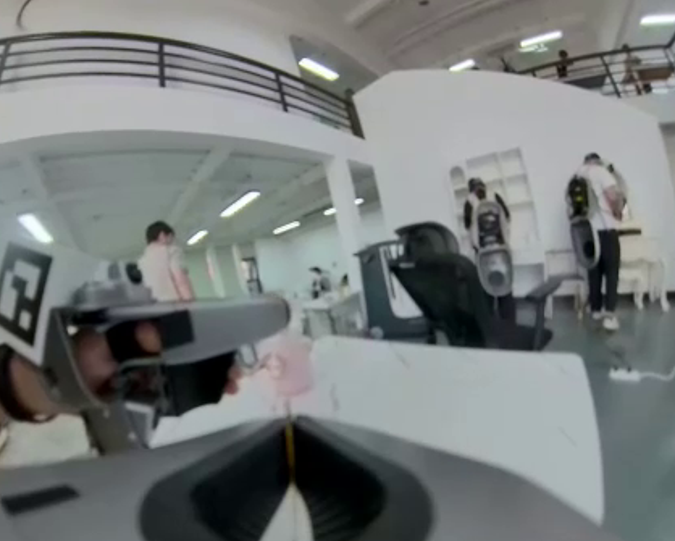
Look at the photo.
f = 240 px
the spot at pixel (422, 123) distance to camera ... 316 centimetres.
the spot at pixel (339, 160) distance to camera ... 321 centimetres.
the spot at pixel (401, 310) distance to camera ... 251 centimetres.
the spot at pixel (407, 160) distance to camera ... 338 centimetres.
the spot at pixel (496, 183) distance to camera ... 271 centimetres.
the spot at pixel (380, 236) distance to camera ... 599 centimetres.
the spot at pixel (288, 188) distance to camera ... 441 centimetres.
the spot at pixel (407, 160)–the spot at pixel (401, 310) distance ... 218 centimetres.
